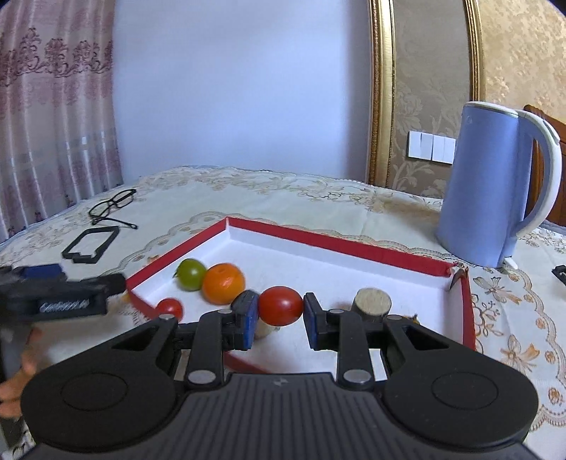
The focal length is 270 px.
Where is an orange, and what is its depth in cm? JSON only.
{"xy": [223, 281], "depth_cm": 24.9}
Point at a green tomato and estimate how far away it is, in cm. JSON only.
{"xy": [189, 274], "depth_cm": 26.8}
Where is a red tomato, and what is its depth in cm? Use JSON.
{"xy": [279, 305], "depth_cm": 12.7}
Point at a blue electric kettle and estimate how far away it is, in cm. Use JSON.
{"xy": [482, 214], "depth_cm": 28.9}
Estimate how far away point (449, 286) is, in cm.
25.7
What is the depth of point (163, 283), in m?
0.287
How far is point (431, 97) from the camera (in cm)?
67.8
